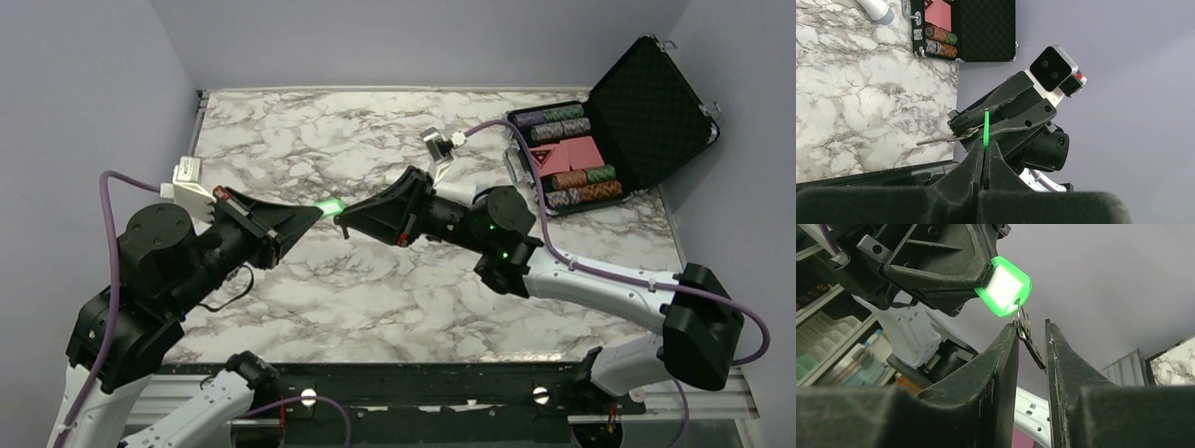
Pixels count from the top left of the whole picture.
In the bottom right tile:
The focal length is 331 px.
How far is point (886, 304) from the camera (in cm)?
36.7
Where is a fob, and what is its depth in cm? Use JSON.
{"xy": [1003, 286], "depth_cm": 15.0}
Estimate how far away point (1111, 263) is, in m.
0.63
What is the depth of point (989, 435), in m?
0.08
